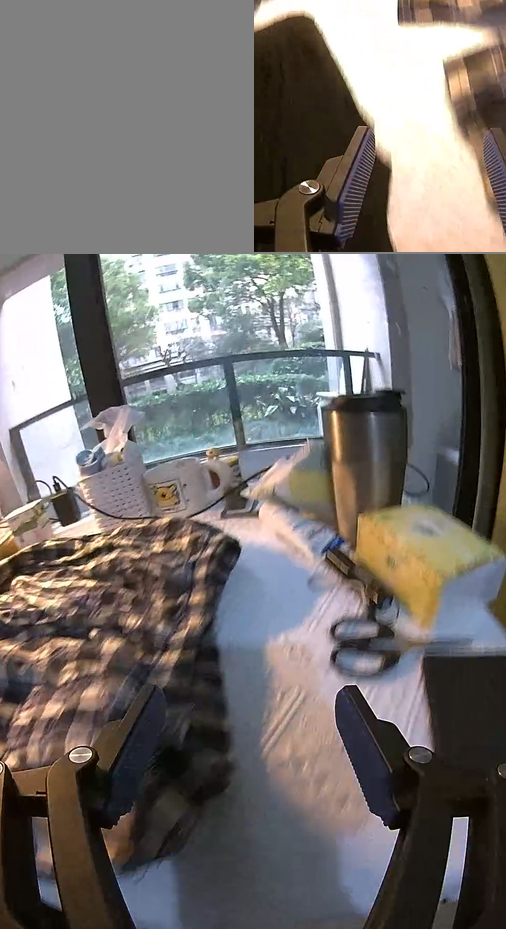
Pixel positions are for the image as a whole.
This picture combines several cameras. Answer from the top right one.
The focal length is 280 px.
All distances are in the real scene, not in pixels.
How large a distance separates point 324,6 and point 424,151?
0.18m

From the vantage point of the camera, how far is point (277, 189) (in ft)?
0.63

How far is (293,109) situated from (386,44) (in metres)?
0.10

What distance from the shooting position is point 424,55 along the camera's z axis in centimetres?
24.7

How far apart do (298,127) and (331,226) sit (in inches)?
5.77

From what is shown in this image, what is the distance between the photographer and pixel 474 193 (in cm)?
19.6

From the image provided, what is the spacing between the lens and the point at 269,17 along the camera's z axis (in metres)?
0.27

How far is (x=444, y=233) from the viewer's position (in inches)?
7.33

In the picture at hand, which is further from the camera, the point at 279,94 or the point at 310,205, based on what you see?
the point at 279,94

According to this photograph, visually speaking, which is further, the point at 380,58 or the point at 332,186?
the point at 380,58

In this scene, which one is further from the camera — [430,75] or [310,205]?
[430,75]

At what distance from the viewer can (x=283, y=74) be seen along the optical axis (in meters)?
0.23

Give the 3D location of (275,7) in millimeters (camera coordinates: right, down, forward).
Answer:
(-122, -124, 279)

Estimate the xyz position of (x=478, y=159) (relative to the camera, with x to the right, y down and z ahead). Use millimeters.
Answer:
(74, 28, 206)

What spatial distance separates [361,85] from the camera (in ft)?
0.77

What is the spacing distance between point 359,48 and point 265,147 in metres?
0.12

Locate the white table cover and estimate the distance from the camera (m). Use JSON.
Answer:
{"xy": [386, 18], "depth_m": 0.266}

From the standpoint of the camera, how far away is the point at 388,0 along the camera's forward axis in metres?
0.28
